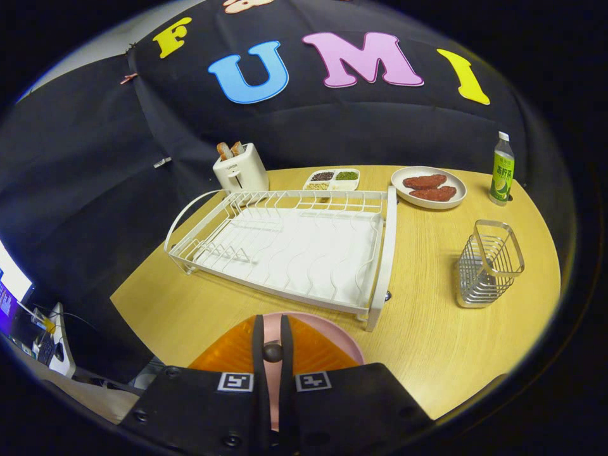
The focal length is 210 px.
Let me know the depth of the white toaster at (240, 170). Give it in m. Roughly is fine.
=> 0.51
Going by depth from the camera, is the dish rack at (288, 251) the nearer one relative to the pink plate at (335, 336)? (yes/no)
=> no
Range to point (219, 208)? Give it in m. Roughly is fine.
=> 0.47
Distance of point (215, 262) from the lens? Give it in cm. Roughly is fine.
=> 39
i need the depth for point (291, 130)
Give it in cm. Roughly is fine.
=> 70
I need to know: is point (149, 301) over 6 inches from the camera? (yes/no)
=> yes
